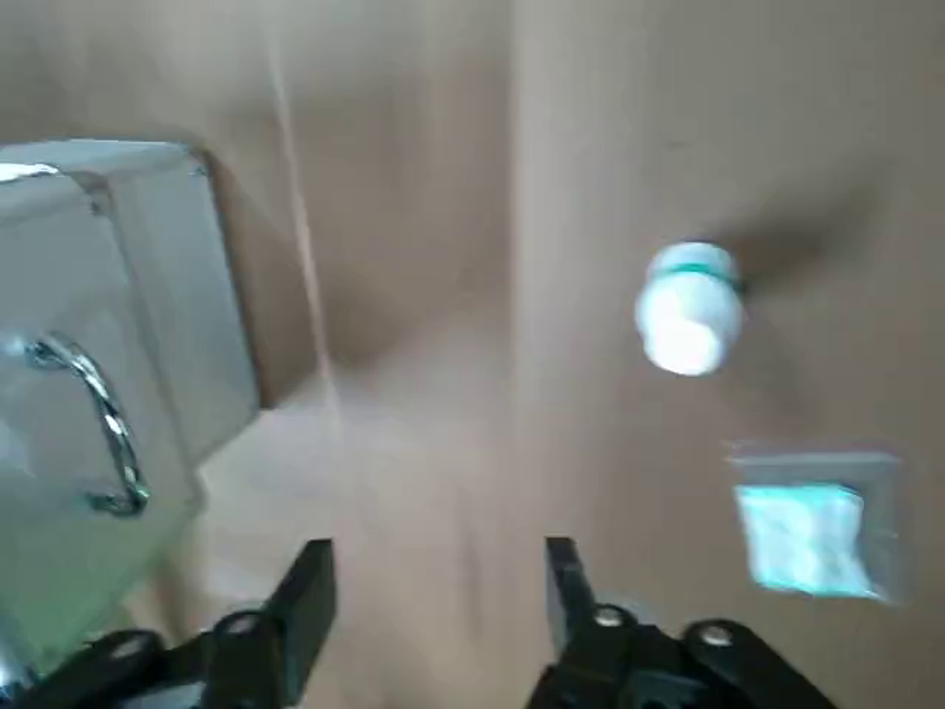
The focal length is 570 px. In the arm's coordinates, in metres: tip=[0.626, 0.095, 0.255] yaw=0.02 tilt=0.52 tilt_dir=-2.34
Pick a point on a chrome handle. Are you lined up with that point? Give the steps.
Chrome handle: pixel (53, 350)
Going straight down, the gripper lands at: (608, 275)
Offset right in the picture ≈ -0.250 m
Offset up in the picture ≈ -0.009 m
Picture right, in the arm's axes = (cos(yaw), sin(yaw)) = (cos(0.02), sin(0.02)) = (1.000, 0.020)
Picture up, in the arm's axes = (-sin(yaw), cos(yaw)) = (-0.020, 1.000)
Move = offset right × picture right + offset up × picture up = -0.250 × (1.000, 0.020) + (-0.009) × (-0.020, 1.000) = (-0.250, -0.014) m
New position = tip + move = (0.626, 0.095) + (-0.250, -0.014) = (0.376, 0.081) m
Length of the move = √((-0.250)² + (-0.014)²) = 0.250 m
Lined up (within 0.02 m)? 0.250 ≥ 0.02, so no
